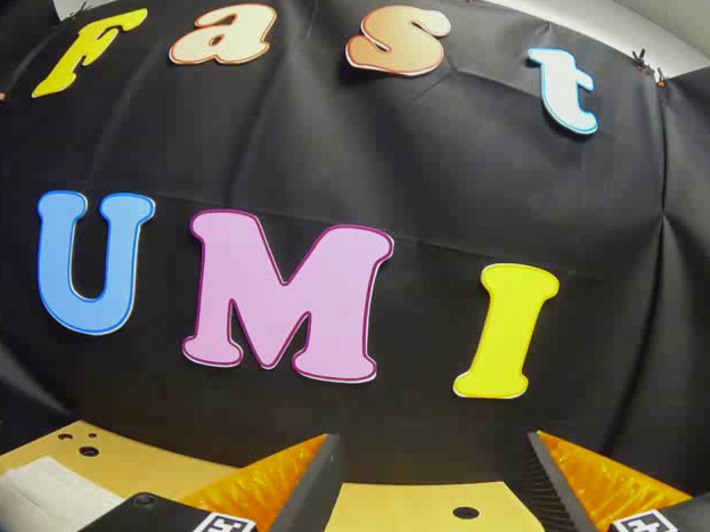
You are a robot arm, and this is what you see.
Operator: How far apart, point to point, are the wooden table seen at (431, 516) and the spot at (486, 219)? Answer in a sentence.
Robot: My estimate is 31.6 inches.
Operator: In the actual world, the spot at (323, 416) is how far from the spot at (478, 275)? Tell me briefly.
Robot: About 21.1 inches apart.
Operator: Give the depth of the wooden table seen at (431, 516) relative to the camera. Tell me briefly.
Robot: About 23.6 inches.
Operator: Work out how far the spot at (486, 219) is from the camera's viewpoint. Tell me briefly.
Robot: Somewhere near 33.5 inches.
